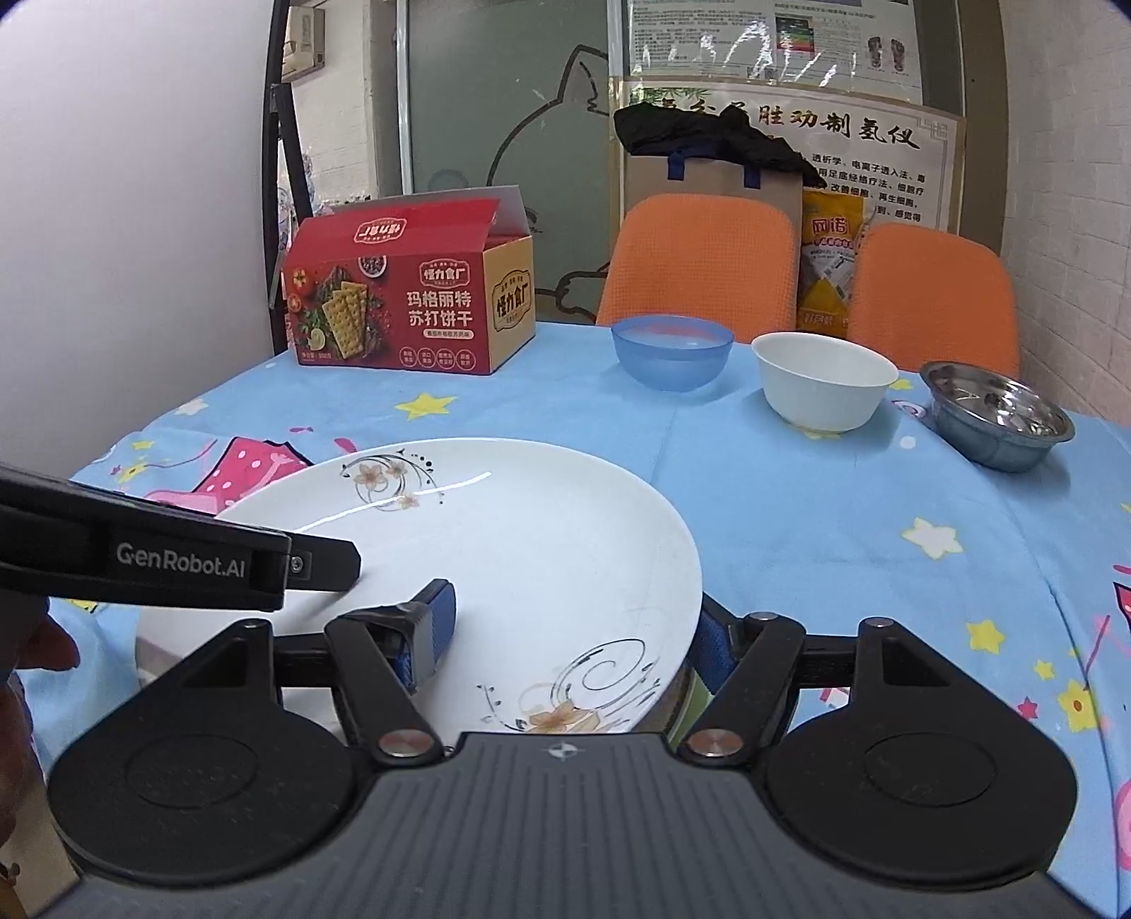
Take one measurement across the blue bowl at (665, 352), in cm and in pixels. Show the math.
Real size ≈ 8.6 cm
Edges: (615, 350), (728, 355)
Size in the image = √((728 - 615)² + (355 - 350)²) = 113 px
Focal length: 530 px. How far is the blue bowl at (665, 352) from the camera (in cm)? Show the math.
Depth = focal length · real size / size in the image = 530 · 8.6 / 113 = 40.3 cm
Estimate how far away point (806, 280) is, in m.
1.093
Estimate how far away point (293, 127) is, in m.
0.536
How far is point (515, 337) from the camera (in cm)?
48.5
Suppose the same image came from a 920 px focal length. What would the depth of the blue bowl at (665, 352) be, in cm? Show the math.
Depth = focal length · real size / size in the image = 920 · 8.6 / 113 = 70.0 cm
